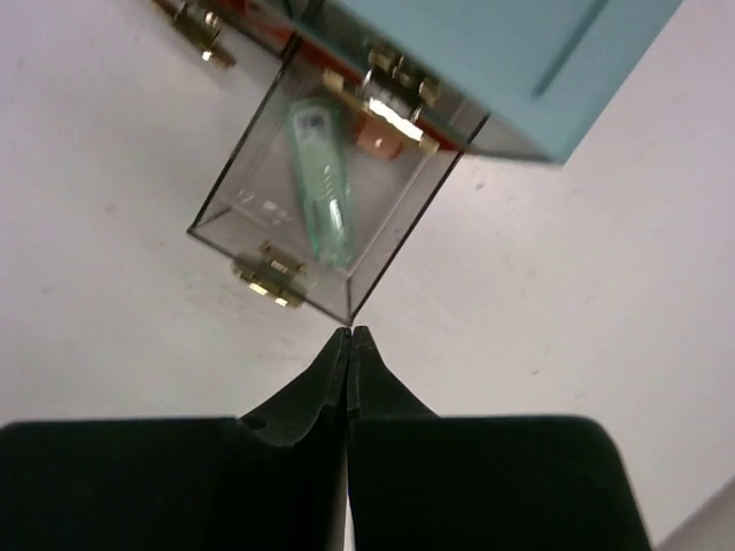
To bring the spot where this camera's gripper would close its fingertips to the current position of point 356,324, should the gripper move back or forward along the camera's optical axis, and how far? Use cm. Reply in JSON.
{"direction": "forward", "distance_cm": 12.6}

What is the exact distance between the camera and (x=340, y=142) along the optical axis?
245 mm

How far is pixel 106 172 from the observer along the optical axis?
0.241m

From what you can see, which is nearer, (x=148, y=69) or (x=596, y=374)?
(x=148, y=69)

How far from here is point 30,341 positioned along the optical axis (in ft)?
0.867

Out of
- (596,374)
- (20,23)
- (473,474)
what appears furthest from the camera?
(596,374)

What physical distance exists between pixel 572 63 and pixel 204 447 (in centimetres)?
11.0

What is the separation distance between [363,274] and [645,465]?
248 mm

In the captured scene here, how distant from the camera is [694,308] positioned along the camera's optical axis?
0.288m

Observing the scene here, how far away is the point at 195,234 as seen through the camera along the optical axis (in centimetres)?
25.3

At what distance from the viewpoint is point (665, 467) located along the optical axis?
32.2 cm

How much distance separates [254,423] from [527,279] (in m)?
0.233

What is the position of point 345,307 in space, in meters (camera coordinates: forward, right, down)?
(0.272, -0.015, 0.017)

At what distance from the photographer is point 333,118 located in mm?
241

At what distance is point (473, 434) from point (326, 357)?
8.5cm

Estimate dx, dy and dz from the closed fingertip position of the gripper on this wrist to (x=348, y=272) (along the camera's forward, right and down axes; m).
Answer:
(0.117, -0.007, -0.023)

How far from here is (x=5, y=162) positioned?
0.775 feet

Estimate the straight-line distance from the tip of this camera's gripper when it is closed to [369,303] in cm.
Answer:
12.3

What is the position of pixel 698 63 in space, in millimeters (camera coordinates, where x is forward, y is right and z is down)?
(246, 180, -118)

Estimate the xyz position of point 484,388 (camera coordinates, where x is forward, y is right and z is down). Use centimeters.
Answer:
(29.4, 7.4, 7.1)

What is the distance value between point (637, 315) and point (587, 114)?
22.6cm

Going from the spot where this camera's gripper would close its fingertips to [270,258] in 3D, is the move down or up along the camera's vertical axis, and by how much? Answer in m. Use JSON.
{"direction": "up", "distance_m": 0.029}

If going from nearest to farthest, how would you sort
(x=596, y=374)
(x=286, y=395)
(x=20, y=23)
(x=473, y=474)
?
(x=473, y=474), (x=286, y=395), (x=20, y=23), (x=596, y=374)

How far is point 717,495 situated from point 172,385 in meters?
0.393

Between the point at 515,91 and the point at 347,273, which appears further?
the point at 347,273

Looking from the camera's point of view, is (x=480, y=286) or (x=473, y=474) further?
(x=480, y=286)

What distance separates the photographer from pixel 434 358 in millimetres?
285
